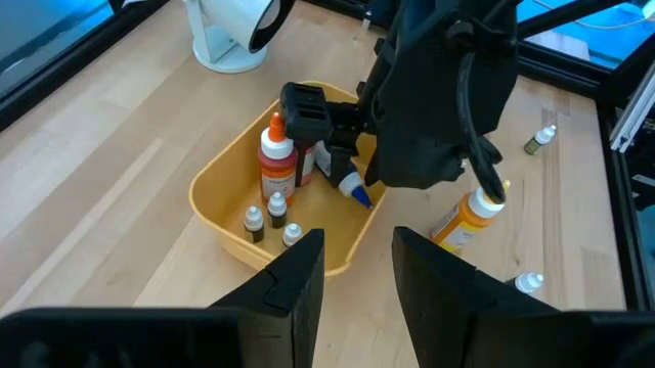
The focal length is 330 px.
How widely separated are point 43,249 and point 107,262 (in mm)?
60

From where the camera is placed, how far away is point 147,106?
412mm

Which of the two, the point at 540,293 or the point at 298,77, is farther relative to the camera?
the point at 298,77

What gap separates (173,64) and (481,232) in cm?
45.7

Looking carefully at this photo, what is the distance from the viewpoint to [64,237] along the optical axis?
1.026 ft

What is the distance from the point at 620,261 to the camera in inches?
15.53

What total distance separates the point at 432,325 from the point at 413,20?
14.5 cm

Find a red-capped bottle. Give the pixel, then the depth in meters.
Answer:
(274, 165), 0.289 meters

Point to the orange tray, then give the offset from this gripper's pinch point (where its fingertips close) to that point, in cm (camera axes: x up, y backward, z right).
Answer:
[220,209], offset (-0.2, -20.4, -11.4)

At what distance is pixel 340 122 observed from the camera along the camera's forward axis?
0.283 m

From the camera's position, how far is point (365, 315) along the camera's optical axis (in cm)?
31.4

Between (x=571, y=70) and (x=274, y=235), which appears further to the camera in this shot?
(x=571, y=70)

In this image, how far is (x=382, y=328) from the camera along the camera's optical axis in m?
0.310

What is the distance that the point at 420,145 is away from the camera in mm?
215

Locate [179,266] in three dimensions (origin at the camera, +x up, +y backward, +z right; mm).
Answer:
(-75, -314, -144)

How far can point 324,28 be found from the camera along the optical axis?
55.3 cm

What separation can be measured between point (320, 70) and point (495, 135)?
272 millimetres

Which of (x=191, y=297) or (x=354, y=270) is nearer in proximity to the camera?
(x=191, y=297)

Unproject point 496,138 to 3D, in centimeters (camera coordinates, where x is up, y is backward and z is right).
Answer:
(6.9, -47.0, 23.7)
